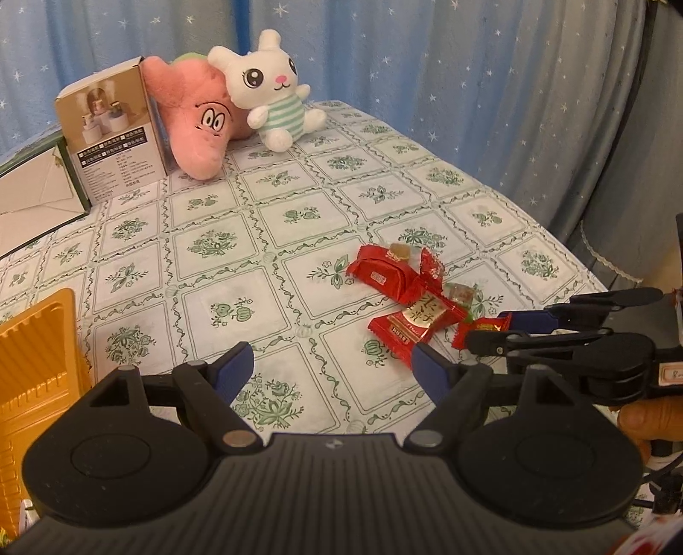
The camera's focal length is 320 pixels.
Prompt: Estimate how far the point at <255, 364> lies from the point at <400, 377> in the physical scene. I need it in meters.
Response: 0.109 m

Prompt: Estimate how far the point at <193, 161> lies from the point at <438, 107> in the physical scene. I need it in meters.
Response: 0.648 m

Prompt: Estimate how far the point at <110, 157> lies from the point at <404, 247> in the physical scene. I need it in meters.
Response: 0.416 m

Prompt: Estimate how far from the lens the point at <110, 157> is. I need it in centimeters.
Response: 35.6 cm

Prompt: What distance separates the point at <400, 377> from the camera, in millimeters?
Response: 224 mm

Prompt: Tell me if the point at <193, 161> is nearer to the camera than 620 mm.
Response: Yes

